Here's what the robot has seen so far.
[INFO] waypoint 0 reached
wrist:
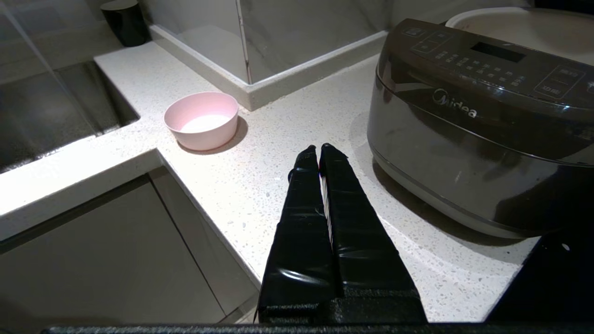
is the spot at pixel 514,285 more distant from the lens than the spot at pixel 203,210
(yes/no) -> No
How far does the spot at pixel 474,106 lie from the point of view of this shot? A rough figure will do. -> About 25 centimetres
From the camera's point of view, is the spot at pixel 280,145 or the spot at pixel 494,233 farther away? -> The spot at pixel 280,145
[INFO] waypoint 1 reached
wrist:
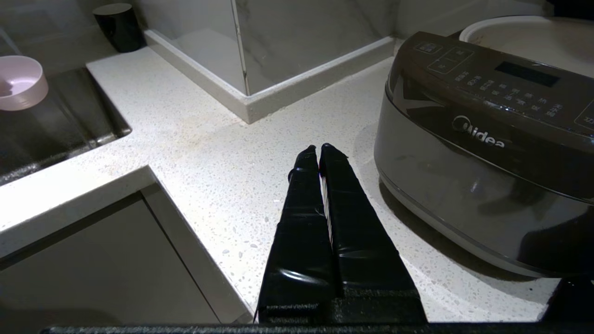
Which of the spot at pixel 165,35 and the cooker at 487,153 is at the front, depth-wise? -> The cooker at 487,153
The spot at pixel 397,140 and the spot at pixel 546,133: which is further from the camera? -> The spot at pixel 397,140
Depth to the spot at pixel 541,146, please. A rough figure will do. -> About 20 centimetres
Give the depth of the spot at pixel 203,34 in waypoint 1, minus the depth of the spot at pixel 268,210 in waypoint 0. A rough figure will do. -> 14 centimetres
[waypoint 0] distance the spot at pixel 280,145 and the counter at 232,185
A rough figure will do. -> About 11 centimetres
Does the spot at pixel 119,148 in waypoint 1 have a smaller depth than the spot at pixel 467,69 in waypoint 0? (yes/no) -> No
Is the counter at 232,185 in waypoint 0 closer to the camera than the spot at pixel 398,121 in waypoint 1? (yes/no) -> No
